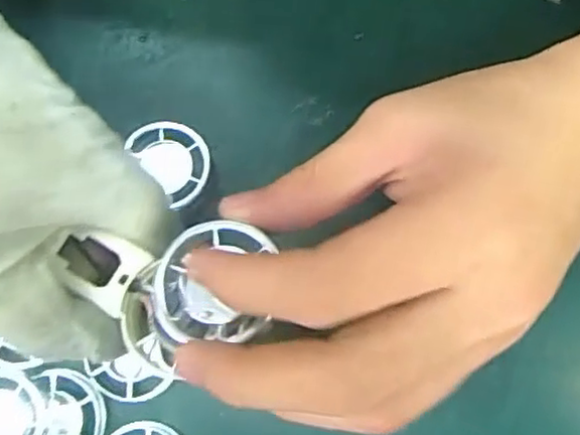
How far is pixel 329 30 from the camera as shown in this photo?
0.299 m

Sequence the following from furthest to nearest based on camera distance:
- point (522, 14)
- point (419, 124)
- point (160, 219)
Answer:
point (522, 14) > point (160, 219) > point (419, 124)

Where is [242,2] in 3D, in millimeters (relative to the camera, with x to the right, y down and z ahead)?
(-22, -98, 307)

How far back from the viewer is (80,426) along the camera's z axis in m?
0.280

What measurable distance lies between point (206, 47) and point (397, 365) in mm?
191

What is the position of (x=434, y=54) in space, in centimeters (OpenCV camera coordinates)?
(6.2, -7.0, 28.9)

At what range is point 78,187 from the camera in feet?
0.685

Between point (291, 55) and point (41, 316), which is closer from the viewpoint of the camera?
point (41, 316)

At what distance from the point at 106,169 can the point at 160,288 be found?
1.67 inches

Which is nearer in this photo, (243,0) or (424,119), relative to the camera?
(424,119)

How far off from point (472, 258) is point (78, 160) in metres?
0.122

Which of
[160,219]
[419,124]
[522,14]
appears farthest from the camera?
[522,14]

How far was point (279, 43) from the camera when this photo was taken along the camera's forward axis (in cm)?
30.2

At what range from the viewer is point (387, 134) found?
7.80 inches

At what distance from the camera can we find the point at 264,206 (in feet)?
0.673

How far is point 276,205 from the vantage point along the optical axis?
0.204 metres

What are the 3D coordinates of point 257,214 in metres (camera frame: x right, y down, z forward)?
(-0.010, -0.001, 0.206)

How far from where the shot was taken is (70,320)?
8.18 inches

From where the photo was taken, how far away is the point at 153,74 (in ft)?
1.008

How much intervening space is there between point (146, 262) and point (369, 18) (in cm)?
14.9

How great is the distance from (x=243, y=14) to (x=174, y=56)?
3.6cm

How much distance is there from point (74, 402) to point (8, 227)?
0.113m
